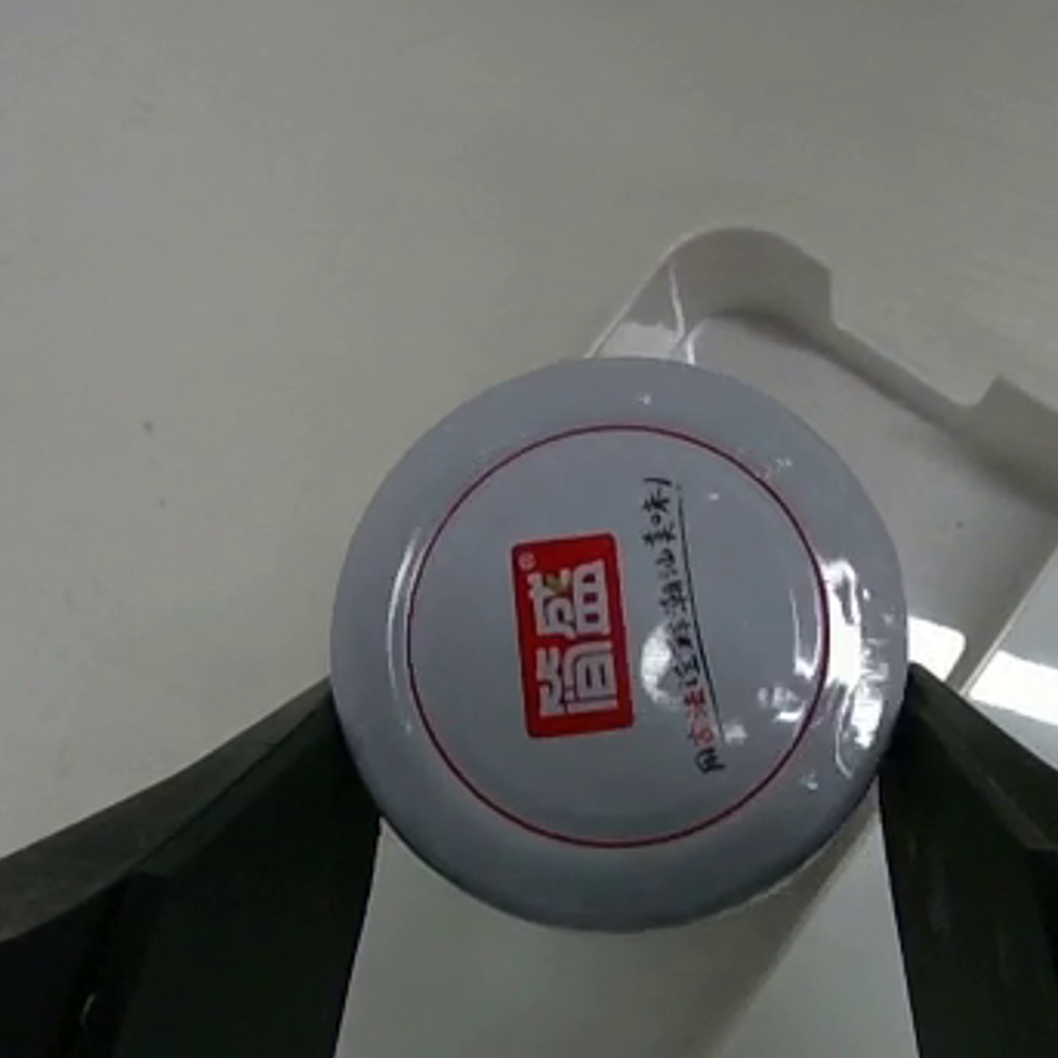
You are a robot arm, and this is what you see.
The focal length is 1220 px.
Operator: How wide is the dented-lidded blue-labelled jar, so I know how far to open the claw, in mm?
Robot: Close to 59 millimeters.
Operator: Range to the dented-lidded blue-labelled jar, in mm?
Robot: About 122 millimeters from the camera.
